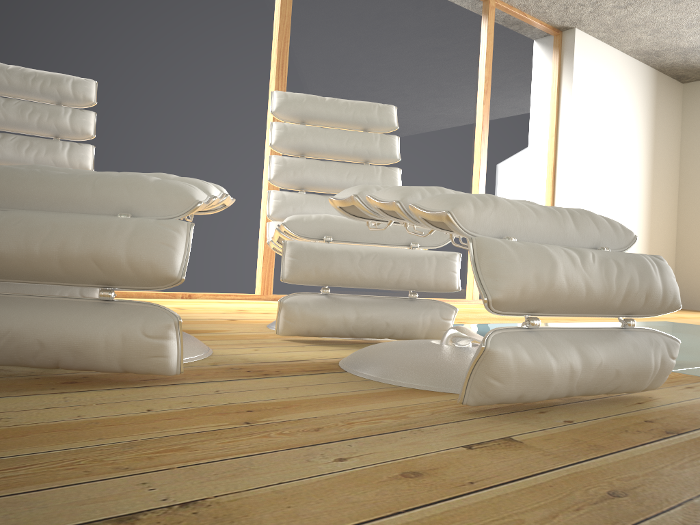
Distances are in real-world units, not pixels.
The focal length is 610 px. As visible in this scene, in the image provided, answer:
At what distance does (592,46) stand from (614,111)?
66cm

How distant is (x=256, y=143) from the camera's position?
356 cm

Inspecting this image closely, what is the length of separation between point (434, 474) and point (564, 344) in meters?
0.48

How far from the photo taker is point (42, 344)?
3.46 ft

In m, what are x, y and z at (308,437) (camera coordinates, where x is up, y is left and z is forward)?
(-0.26, 0.06, 0.83)

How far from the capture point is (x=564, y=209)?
1289 mm

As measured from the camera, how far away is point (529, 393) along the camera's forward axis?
103 centimetres

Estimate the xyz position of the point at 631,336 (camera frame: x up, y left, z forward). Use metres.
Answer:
(-0.18, -0.56, 1.21)

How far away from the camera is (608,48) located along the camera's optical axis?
5.66 m

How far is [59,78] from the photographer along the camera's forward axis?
2.51 m

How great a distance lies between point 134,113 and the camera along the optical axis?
312 centimetres

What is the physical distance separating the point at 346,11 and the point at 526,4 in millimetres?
1805

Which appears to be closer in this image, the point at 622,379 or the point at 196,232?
the point at 622,379

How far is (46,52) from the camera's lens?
9.40ft

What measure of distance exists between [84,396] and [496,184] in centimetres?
432

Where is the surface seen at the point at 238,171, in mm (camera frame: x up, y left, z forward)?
(421, 640, 3493)

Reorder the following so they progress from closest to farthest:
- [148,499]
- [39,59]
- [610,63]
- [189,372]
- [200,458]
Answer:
[148,499], [200,458], [189,372], [39,59], [610,63]

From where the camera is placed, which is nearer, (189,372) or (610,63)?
(189,372)

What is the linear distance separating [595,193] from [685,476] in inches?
205

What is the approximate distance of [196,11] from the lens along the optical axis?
3323 millimetres

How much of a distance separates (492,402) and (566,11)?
482 centimetres

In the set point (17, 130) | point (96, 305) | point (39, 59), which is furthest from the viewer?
point (39, 59)
